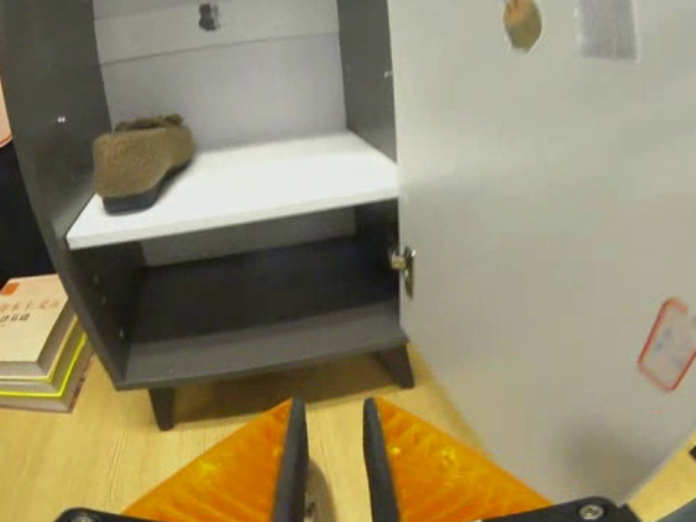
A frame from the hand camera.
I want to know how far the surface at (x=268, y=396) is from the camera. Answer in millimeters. 556 millimeters.
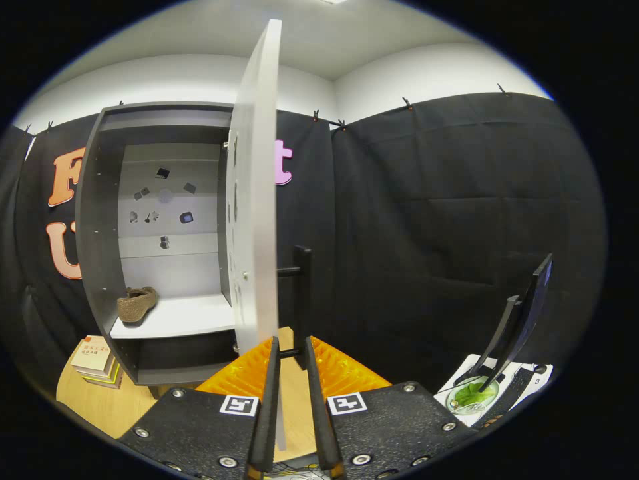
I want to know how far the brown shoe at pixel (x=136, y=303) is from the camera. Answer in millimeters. 342 millimeters.
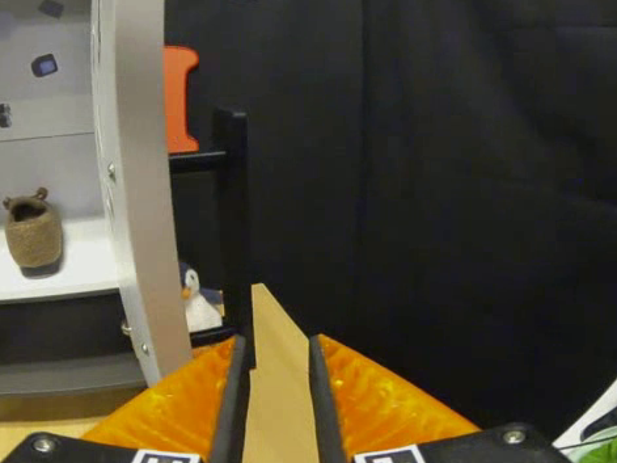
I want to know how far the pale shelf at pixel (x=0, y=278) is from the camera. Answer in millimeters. 428 millimeters.
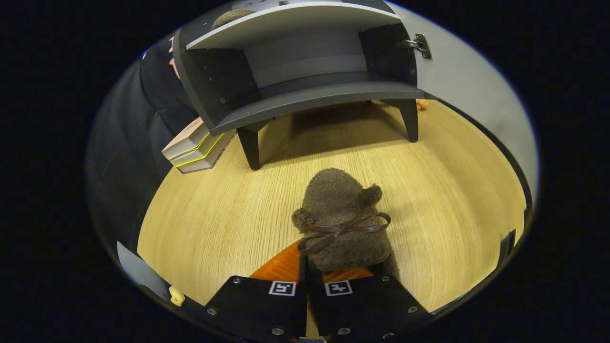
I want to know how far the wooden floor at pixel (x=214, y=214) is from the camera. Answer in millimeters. 213 millimeters.
